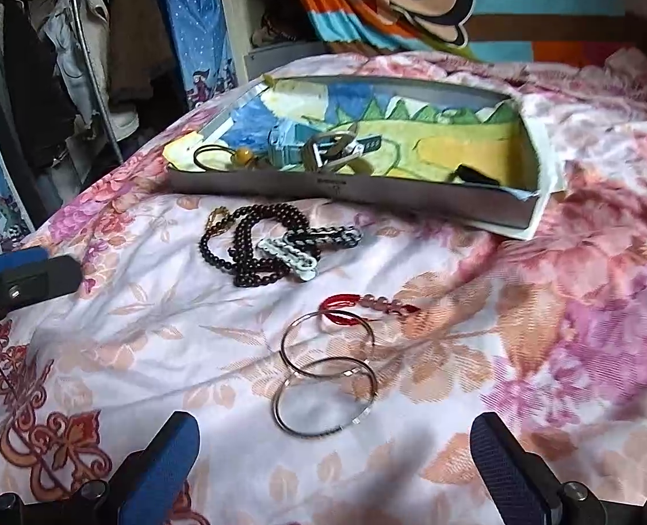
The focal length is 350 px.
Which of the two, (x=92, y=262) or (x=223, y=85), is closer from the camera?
(x=92, y=262)

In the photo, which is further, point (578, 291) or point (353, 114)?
point (353, 114)

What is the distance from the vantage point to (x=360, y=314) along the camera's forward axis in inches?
8.40

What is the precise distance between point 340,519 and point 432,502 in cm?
3.5

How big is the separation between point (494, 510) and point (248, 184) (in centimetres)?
30.0

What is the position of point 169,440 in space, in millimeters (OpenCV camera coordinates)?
(-44, 49, 84)

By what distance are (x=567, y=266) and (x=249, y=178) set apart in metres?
0.258

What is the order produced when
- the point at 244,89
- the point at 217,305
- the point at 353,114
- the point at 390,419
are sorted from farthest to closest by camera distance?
the point at 244,89 > the point at 353,114 > the point at 217,305 > the point at 390,419

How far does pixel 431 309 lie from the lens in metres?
0.181

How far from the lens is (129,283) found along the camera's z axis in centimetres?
24.6

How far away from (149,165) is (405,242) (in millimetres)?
372

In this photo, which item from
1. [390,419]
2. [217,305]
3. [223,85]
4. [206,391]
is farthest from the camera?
[223,85]

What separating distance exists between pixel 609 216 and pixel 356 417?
264 mm

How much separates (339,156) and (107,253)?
22.0 centimetres

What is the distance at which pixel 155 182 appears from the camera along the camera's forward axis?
1.318 ft

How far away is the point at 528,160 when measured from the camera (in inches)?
11.25

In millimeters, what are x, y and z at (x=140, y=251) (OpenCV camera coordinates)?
(-158, -14, 279)

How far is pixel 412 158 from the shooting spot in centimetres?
33.4

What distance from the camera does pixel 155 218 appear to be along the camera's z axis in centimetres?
31.7

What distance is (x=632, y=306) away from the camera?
150 mm

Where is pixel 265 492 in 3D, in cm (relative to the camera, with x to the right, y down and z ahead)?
(-2.2, 8.2, 10.7)

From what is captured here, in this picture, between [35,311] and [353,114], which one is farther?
[353,114]

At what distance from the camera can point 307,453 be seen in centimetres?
11.8
